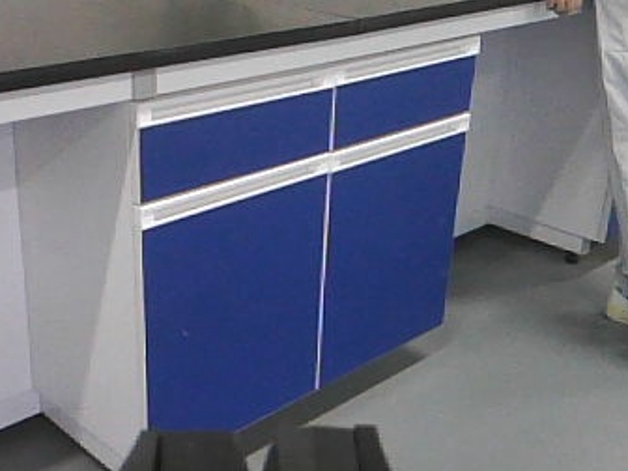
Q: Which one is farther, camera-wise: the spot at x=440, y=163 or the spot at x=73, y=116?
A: The spot at x=440, y=163.
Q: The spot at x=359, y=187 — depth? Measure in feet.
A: 5.3 ft.
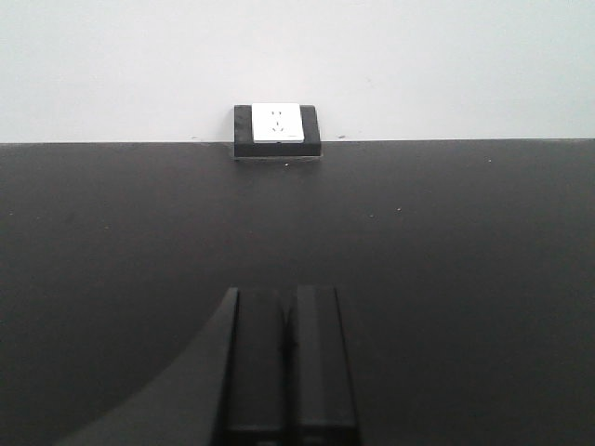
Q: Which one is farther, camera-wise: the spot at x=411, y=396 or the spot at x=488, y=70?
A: The spot at x=488, y=70.
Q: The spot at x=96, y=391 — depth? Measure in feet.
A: 1.0 ft.
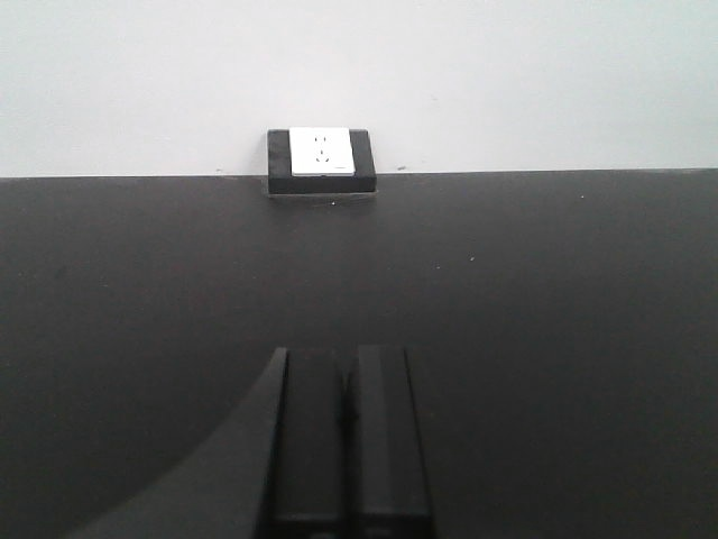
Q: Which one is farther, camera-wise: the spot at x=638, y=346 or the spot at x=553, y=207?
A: The spot at x=553, y=207.
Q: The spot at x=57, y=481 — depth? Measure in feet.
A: 1.0 ft.
